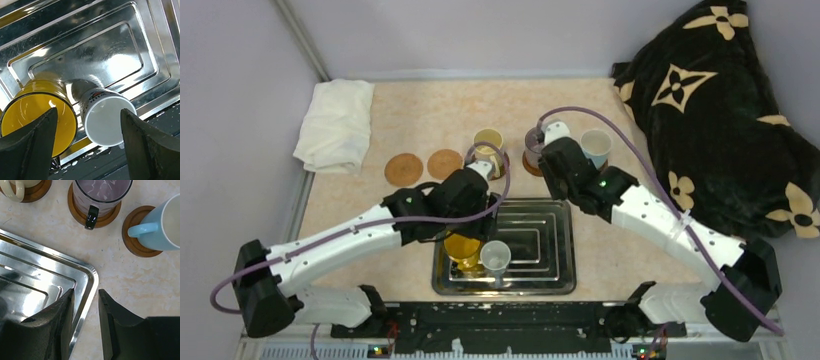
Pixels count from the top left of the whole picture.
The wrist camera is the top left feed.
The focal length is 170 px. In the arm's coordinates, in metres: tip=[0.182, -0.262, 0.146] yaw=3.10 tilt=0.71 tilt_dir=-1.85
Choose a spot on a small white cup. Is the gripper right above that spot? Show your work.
Small white cup: pixel (105, 121)
Where the gripper would land: (74, 88)
Offset right in the picture: about 0.031 m
Offset up in the picture: about -0.031 m
Picture right, in the arm's axes = (cos(yaw), sin(yaw)) = (cos(3.10), sin(3.10)) = (-0.999, 0.042)
Picture up, in the arm's axes = (-sin(yaw), cos(yaw)) = (-0.042, -0.999)
Move = offset right * picture right + offset up * picture up = 0.031 * (-0.999, 0.042) + (-0.031) * (-0.042, -0.999) = (-0.030, 0.032) m
Goal = tip + move = (0.182, -0.262) + (-0.030, 0.032) = (0.152, -0.230) m
Length of the move = sqrt((-0.030)^2 + 0.032^2) = 0.044 m
Lined up (within 0.02 m)? 0.044 >= 0.02, so no
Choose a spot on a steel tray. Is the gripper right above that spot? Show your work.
Steel tray: pixel (163, 52)
Where the gripper would land: (74, 88)
Offset right in the picture: about 0.159 m
Offset up in the picture: about 0.059 m
Picture right, in the arm's axes = (cos(yaw), sin(yaw)) = (cos(3.10), sin(3.10)) = (-0.999, 0.042)
Picture up, in the arm's axes = (-sin(yaw), cos(yaw)) = (-0.042, -0.999)
Move = offset right * picture right + offset up * picture up = 0.159 * (-0.999, 0.042) + 0.059 * (-0.042, -0.999) = (-0.161, -0.052) m
Goal = tip + move = (0.182, -0.262) + (-0.161, -0.052) = (0.021, -0.314) m
Length of the move = sqrt((-0.161)^2 + (-0.052)^2) = 0.169 m
Lined up (within 0.02 m)? 0.169 >= 0.02, so no
